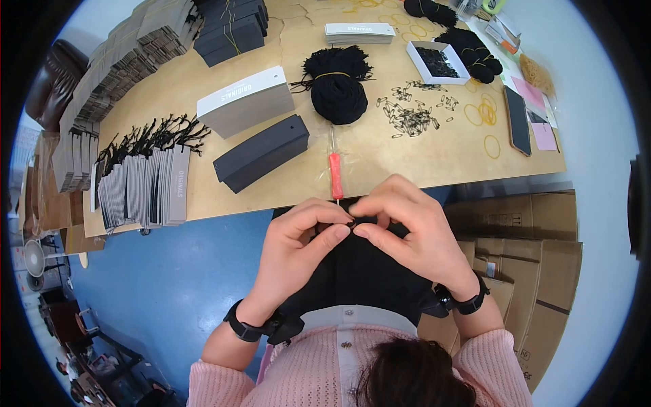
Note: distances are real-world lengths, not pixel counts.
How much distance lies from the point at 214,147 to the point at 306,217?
0.221 m

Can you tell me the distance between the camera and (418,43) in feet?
0.969

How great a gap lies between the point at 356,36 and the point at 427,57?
0.484ft

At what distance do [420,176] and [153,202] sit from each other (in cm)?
44.4

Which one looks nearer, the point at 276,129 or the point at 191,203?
the point at 276,129

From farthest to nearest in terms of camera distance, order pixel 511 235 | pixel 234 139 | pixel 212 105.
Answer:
pixel 511 235, pixel 234 139, pixel 212 105

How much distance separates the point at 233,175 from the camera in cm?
25.1

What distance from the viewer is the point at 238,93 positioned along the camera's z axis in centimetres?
21.9

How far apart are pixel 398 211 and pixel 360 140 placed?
15.9cm

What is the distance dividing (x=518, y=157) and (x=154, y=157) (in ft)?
2.360

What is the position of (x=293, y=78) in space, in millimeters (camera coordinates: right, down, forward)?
(-58, -224, 307)

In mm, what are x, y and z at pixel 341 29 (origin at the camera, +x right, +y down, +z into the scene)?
(26, -320, 271)

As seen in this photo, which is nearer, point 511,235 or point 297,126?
point 297,126

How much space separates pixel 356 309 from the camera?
0.356 metres

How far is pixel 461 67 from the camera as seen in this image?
282 millimetres

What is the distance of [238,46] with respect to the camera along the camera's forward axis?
0.288 meters

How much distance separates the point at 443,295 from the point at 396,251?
0.126 meters

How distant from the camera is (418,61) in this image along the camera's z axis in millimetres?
291

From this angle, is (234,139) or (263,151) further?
(234,139)

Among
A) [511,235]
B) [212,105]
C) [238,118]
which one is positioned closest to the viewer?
[212,105]

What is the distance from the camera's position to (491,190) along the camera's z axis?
0.744 metres

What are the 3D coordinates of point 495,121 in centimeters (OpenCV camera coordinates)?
(35.1, -18.0, 29.9)

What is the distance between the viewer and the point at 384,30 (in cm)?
27.1
